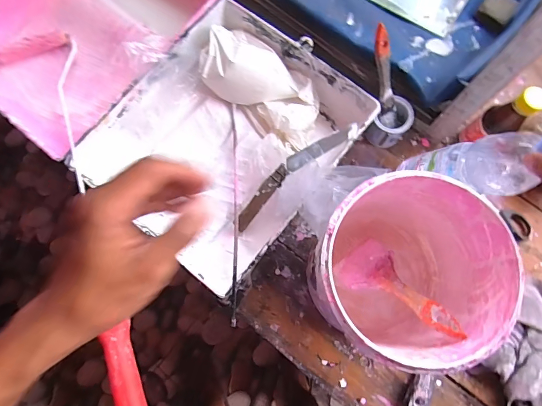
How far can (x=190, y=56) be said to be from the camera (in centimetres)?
53.8

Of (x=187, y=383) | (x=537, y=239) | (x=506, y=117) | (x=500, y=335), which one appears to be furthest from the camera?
(x=187, y=383)

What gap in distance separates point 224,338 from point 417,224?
90.6 centimetres

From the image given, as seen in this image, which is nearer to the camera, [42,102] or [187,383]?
[42,102]

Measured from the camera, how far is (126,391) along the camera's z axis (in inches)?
14.04

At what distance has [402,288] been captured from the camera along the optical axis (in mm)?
413

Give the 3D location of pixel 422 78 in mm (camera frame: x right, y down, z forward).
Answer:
(215, -176, 506)

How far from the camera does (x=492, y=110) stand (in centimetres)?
47.9

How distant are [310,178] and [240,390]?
0.983 meters

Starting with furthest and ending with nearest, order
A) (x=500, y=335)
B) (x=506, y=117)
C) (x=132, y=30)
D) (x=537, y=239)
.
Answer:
(x=132, y=30) → (x=537, y=239) → (x=506, y=117) → (x=500, y=335)

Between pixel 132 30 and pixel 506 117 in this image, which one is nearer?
pixel 506 117

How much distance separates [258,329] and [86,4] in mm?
591

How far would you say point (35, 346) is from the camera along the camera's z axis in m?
0.197

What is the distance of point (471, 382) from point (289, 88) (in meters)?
0.480

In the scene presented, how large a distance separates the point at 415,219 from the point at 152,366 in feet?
3.478

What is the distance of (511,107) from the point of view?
17.88 inches

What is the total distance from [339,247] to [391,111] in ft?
0.691

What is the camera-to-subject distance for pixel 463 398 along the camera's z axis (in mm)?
478

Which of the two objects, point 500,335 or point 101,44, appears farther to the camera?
point 101,44

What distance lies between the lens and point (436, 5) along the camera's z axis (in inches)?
22.11

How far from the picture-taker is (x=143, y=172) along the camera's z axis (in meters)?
0.221

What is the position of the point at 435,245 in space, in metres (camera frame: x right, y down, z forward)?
(0.223, 0.058, 0.484)

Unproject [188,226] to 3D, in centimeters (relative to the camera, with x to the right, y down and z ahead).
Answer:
(-5.4, 1.6, 23.3)
